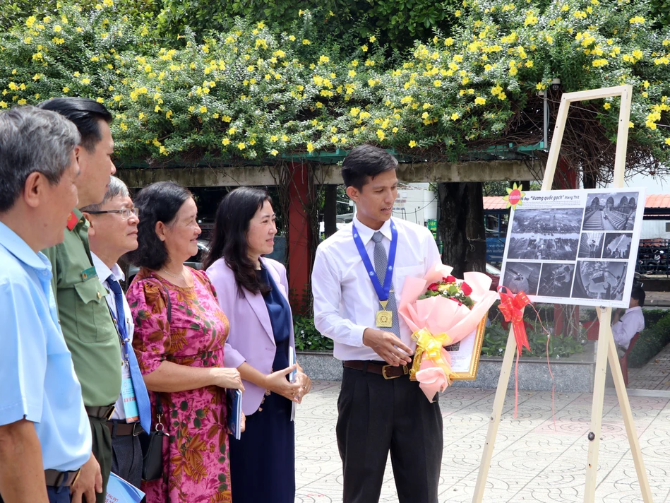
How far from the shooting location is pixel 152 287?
2929mm

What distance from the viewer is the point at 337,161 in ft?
30.4

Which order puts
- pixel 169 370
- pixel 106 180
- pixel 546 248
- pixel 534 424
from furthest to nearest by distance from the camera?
1. pixel 534 424
2. pixel 546 248
3. pixel 169 370
4. pixel 106 180

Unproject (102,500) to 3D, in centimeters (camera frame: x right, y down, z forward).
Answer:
(-68, 73, 214)

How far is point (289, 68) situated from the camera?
30.3ft

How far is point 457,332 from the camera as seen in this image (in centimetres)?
323

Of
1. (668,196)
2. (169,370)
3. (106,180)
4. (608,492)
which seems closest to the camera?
(106,180)

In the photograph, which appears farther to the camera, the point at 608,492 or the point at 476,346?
the point at 608,492

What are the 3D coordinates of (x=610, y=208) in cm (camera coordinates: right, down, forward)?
(134, -21, 352)

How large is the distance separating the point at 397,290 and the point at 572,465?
2.65m

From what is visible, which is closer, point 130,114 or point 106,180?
point 106,180

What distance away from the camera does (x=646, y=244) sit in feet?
77.2

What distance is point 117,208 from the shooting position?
2.73 metres

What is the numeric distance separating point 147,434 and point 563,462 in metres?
3.56

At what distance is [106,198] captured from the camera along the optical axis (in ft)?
9.01

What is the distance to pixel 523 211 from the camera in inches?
152

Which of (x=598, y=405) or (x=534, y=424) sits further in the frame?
(x=534, y=424)

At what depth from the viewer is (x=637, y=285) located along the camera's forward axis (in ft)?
30.2

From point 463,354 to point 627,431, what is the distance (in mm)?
957

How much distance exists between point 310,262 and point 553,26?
4112 millimetres

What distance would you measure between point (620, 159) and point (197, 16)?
929cm

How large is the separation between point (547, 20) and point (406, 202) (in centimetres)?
1644

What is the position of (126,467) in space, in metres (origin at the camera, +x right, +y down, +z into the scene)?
(-0.75, 0.78, 2.62)
